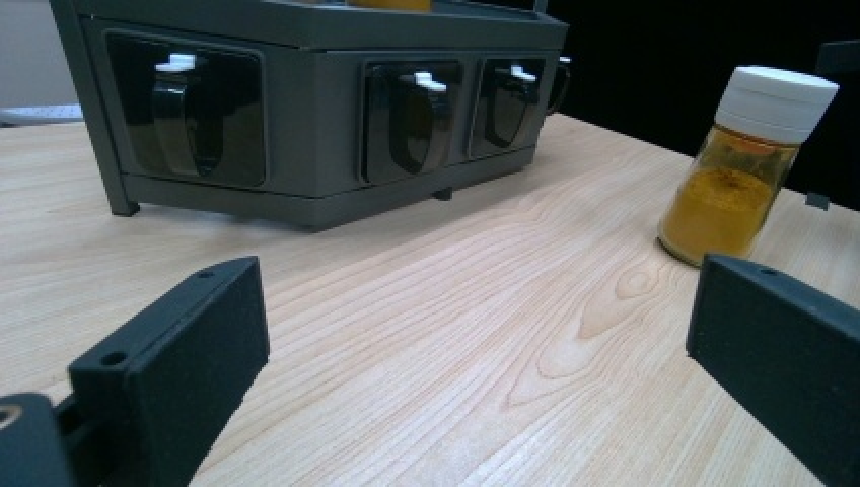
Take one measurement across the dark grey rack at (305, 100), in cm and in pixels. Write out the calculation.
True size: about 35.6 cm
Opposite edges: (84, 114), (546, 114)
Size in pixels = 546 - 84 = 462 px
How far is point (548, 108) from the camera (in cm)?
44.1
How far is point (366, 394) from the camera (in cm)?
19.6
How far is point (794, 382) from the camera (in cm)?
7.4
